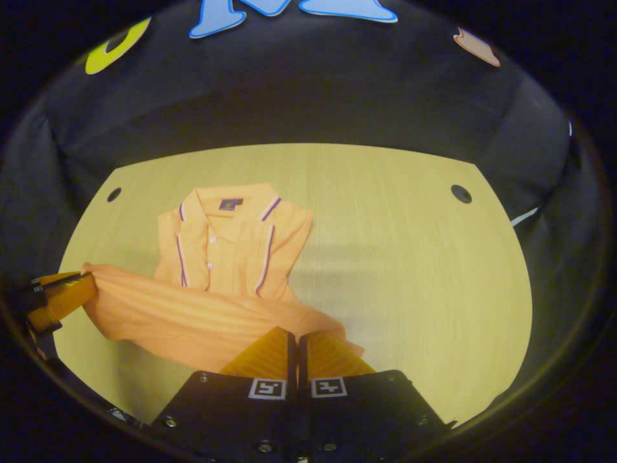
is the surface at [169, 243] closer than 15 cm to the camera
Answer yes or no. no
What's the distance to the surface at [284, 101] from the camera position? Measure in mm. 340 mm
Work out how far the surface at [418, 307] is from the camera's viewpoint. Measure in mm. 227 mm
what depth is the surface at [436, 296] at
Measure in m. 0.234 m
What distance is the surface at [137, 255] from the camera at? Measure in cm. 27.3 cm
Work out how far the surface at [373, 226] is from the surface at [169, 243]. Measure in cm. 33.9 cm
